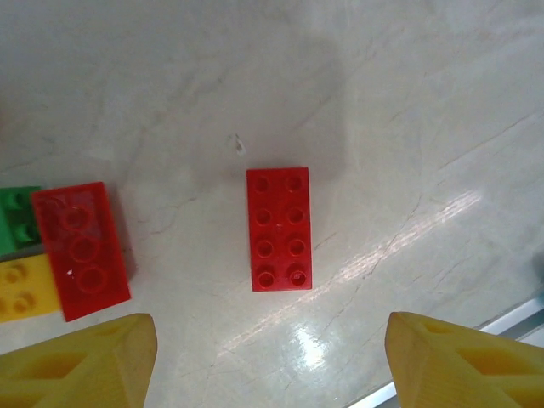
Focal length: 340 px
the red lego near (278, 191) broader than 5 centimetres no
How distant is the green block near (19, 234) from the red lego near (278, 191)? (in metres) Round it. about 0.13 metres
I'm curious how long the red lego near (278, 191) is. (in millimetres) about 62 millimetres
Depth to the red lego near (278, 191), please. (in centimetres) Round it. about 17 centimetres
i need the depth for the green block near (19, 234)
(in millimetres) about 161 millimetres
